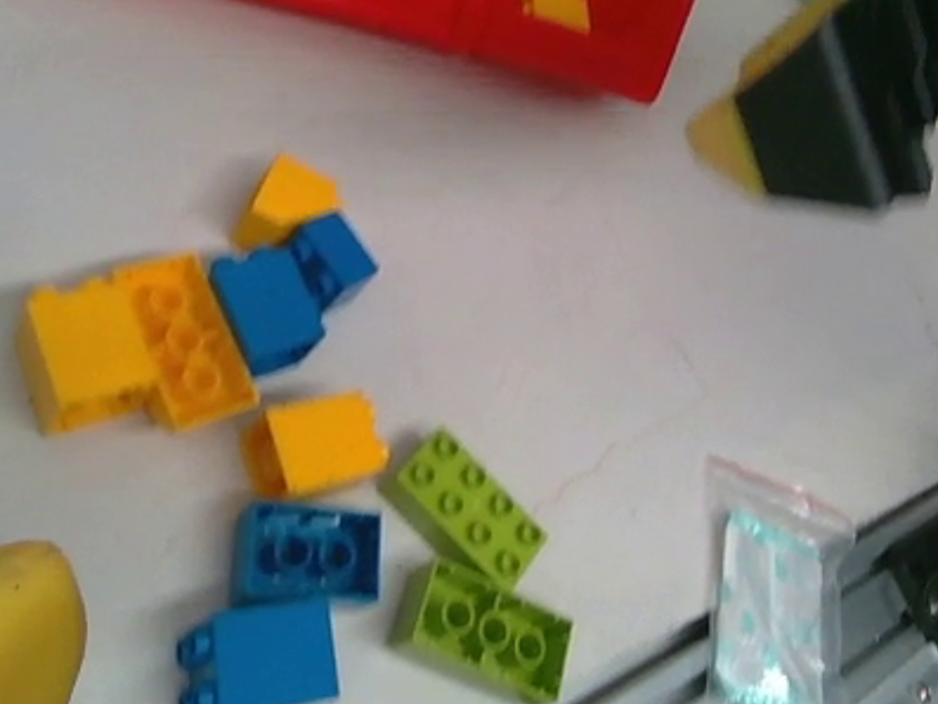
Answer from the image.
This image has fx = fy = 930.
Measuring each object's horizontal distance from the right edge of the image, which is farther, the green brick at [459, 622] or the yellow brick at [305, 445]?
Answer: the yellow brick
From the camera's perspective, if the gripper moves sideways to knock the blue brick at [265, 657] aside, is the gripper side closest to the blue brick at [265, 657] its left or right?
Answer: left
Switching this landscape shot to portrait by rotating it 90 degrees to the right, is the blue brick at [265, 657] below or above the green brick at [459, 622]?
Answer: above
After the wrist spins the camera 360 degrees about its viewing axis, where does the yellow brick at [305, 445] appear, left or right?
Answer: left
